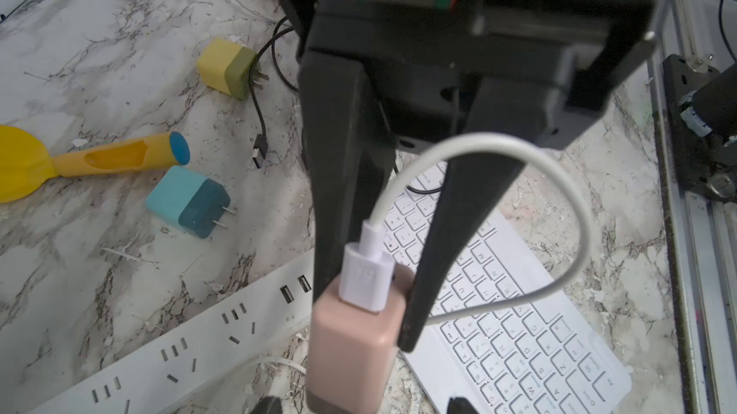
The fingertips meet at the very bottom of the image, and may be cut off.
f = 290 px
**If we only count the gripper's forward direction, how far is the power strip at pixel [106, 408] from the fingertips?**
Around 5.3 cm forward.

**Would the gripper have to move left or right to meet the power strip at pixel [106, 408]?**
That's left.

